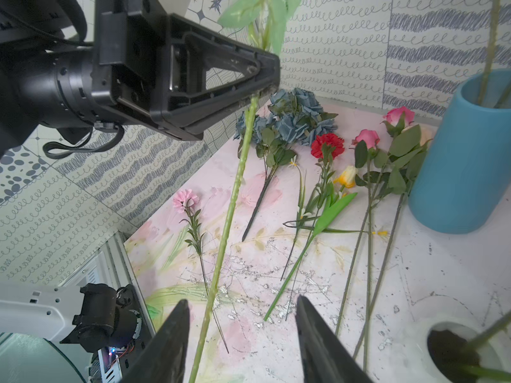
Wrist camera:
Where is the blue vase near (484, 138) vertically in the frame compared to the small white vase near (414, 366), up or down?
up

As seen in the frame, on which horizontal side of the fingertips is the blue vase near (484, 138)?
right

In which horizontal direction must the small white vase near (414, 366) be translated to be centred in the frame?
left

